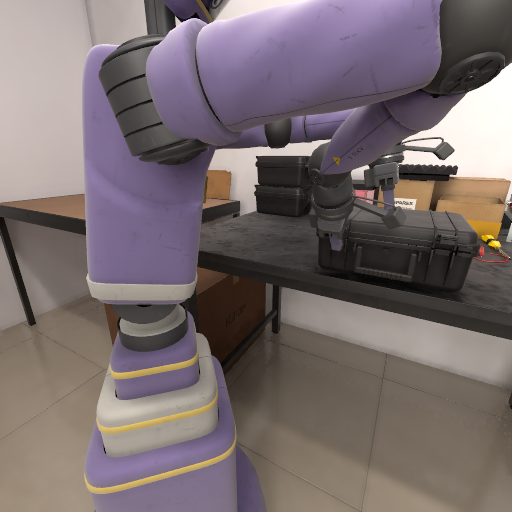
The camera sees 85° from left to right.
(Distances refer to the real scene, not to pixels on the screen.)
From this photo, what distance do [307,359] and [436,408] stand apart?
1.871 feet

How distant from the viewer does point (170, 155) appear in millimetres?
251

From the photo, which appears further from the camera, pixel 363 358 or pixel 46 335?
pixel 46 335

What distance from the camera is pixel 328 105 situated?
0.214m

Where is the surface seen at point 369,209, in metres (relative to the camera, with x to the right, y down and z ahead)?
(0.174, -0.071, 0.425)

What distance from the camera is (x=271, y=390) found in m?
1.248

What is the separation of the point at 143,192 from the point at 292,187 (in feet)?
2.821

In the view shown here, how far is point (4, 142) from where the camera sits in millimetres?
1543

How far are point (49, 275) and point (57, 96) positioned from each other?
3.732 ft

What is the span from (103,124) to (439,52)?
1.067 ft

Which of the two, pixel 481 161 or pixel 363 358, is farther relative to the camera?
pixel 363 358

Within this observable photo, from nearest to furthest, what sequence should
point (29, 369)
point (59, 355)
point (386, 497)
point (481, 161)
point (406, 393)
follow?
1. point (386, 497)
2. point (481, 161)
3. point (406, 393)
4. point (29, 369)
5. point (59, 355)

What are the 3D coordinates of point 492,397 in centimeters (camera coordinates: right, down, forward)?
(103.2, 61.8, 121.3)

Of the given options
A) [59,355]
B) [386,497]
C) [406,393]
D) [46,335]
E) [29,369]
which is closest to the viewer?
[386,497]

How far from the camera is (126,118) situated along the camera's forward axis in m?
0.236

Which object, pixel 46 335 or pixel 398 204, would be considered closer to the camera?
pixel 398 204

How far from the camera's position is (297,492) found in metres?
0.868

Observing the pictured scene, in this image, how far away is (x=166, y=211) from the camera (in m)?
0.364

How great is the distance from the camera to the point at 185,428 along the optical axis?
48.3 cm

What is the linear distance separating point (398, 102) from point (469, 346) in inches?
57.51

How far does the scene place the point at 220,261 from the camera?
0.720m

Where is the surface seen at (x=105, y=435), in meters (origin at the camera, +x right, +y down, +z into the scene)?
(-0.244, 0.291, 0.451)

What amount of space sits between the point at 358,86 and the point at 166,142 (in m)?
0.155
